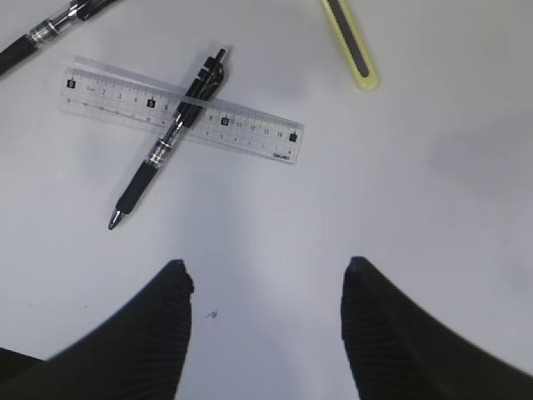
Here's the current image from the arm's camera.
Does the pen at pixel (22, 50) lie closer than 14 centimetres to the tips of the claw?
no
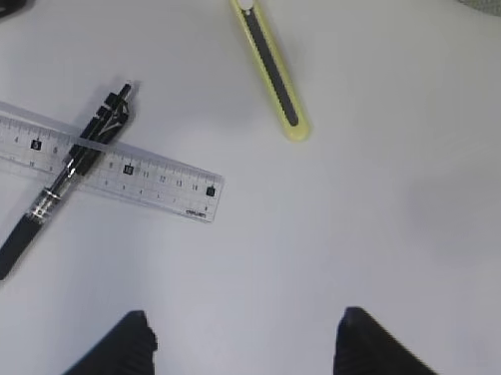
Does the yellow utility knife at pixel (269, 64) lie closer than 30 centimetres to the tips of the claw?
yes
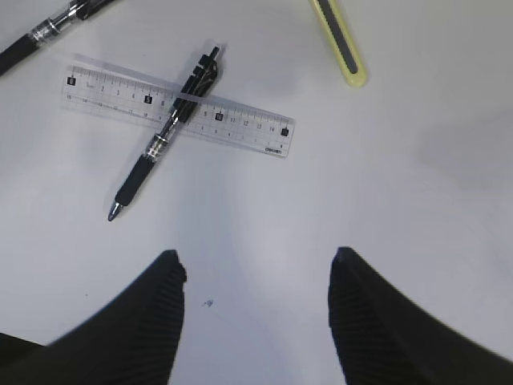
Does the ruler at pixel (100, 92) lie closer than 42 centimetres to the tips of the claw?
yes
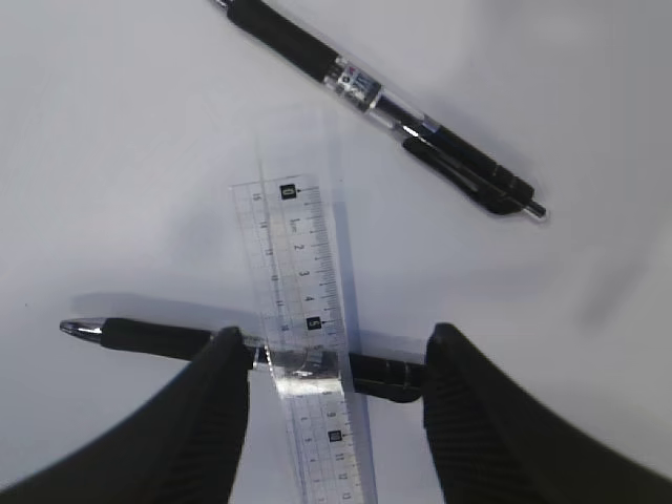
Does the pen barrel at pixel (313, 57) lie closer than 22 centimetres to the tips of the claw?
yes
